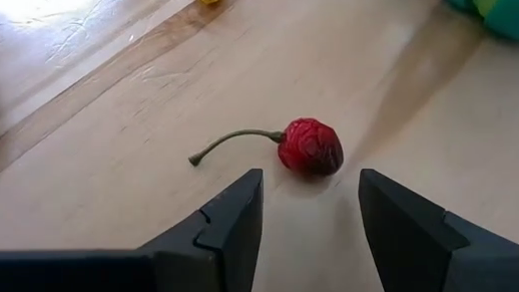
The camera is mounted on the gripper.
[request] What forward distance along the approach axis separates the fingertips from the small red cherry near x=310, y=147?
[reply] Projected onto the approach axis, the distance from the fingertips to the small red cherry near x=310, y=147 comes to 0.006 metres.
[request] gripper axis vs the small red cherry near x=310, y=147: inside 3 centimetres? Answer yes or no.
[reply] yes
